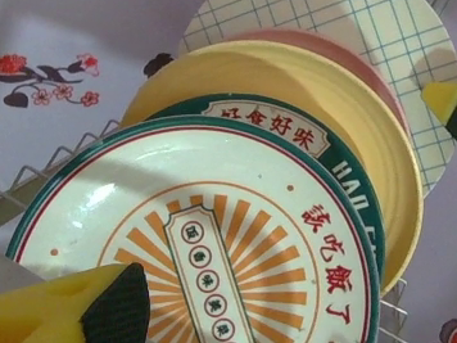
If the robot was trying to centre the pink plate at <304, 37>, did its aim overshoot to the right?
=> No
Would swinging the camera left bring the pink plate at <304, 37> closer to the middle of the image?
=> No
